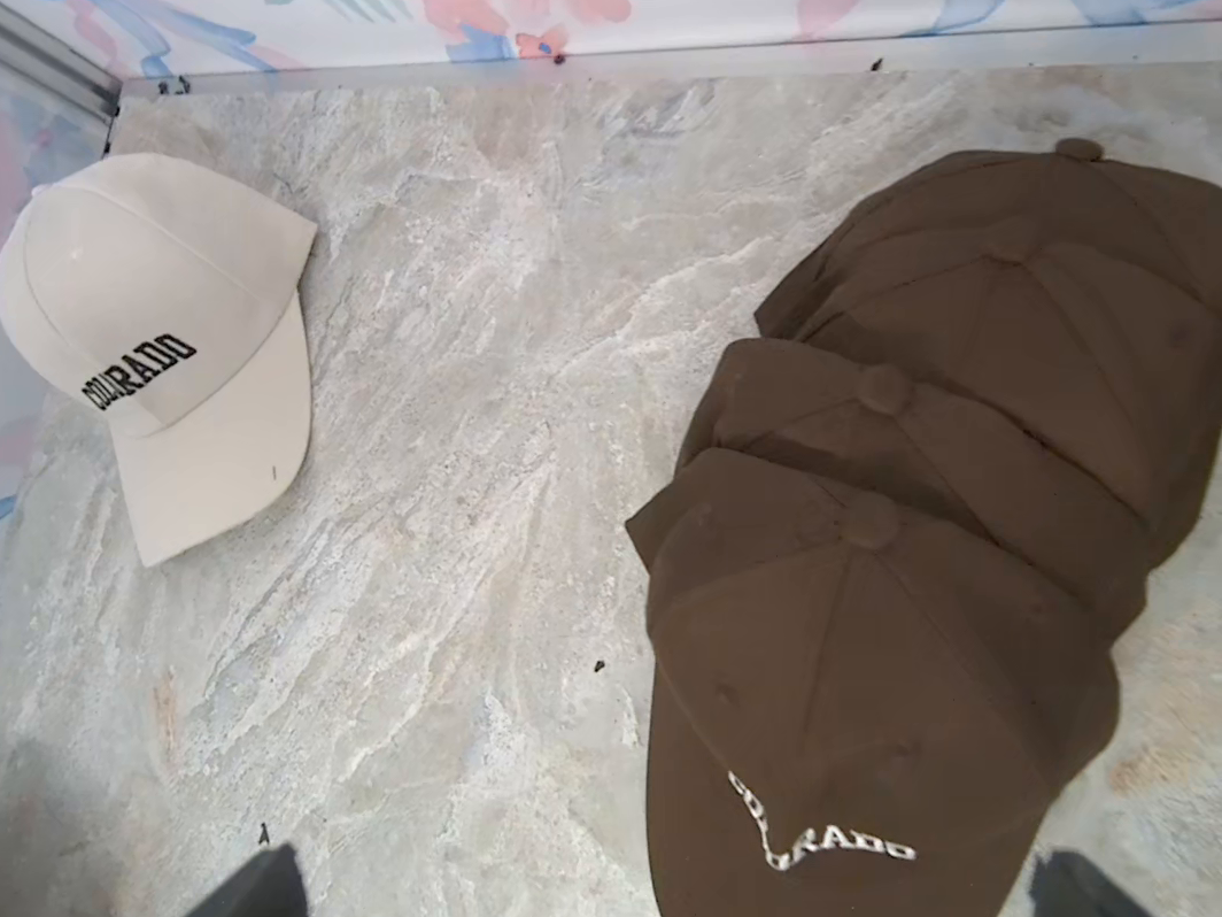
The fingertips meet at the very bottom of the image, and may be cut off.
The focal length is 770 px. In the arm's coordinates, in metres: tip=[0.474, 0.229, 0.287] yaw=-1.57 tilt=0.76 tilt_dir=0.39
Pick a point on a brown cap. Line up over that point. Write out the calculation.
Brown cap: at (884, 688)
Spot straight below the gripper: (842, 758)
Error right in the picture ≈ 0.013 m
Error up in the picture ≈ 0.019 m
Picture right, in the arm's axes = (cos(yaw), sin(yaw)) = (cos(-1.57), sin(-1.57)) = (0.001, -1.000)
Picture up, in the arm's axes = (-sin(yaw), cos(yaw)) = (1.000, 0.001)
Move = error right × picture right + error up × picture up = 0.013 × (0.001, -1.000) + 0.019 × (1.000, 0.001) = (0.019, -0.013) m
Goal = tip + move = (0.474, 0.229) + (0.019, -0.013) = (0.493, 0.216) m
Distance to move = √(0.019² + (-0.013)²) = 0.023 m
Lined up before the move (within 0.02 m)? 0.023 ≥ 0.02, so no
